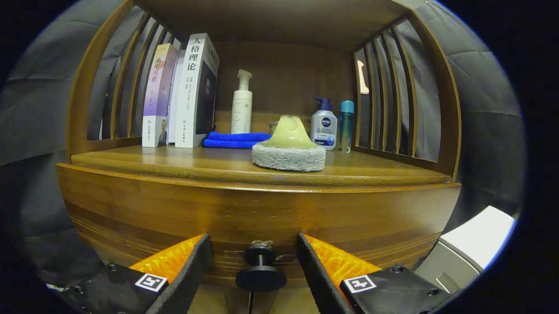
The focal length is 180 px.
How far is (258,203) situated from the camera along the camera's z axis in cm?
13.6

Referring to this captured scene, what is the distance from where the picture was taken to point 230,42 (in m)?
0.446

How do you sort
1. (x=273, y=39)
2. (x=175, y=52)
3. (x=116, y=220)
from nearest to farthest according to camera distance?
(x=116, y=220) < (x=175, y=52) < (x=273, y=39)

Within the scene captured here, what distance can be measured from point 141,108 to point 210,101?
16.1 cm

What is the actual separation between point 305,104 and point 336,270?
1.581 feet

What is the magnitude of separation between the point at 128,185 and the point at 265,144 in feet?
0.456

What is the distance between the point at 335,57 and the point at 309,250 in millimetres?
597

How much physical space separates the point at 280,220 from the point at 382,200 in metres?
0.097

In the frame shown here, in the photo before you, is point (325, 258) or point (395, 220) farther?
point (395, 220)

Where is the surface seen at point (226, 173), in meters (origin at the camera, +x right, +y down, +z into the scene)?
(-0.042, 0.015, 0.143)

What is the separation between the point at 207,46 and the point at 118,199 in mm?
355

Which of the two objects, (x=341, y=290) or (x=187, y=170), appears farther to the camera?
(x=187, y=170)

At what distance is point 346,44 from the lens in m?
0.433

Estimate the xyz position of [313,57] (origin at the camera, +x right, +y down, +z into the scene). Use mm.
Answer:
(111, -350, 481)

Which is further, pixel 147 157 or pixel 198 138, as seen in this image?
pixel 198 138

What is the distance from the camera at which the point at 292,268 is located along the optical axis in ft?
0.472

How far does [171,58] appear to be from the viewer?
0.270 metres

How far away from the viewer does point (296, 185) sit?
14.8cm

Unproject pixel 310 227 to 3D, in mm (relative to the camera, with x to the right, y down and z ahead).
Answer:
(27, 67, 143)

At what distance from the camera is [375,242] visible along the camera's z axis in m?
0.154

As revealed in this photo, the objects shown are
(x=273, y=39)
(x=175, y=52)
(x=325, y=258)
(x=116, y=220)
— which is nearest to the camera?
(x=325, y=258)

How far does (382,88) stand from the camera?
359mm

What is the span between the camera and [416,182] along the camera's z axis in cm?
16.3
